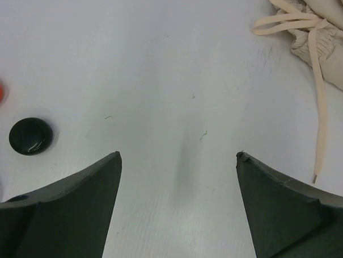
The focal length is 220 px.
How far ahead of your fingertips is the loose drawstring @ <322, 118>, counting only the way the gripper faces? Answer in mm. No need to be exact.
147
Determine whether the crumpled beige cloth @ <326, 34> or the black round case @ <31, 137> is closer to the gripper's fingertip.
black round case
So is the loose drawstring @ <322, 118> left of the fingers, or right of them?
right
